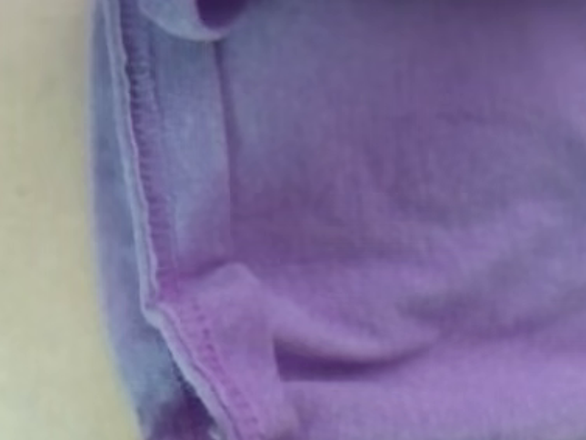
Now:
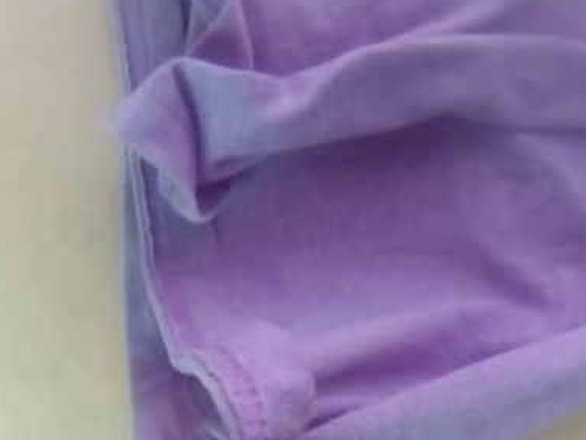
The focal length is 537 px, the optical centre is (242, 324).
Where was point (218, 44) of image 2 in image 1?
out of view
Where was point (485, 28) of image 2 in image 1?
out of view
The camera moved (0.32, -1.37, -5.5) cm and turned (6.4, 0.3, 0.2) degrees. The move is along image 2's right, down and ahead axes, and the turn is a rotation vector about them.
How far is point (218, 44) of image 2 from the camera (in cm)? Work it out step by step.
Same point in image 1: out of view, so can't triangulate
Depth by eye ≈ 15.4 cm
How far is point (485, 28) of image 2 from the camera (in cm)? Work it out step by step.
Same point in image 1: out of view, so can't triangulate
Depth by eye ≈ 16.6 cm
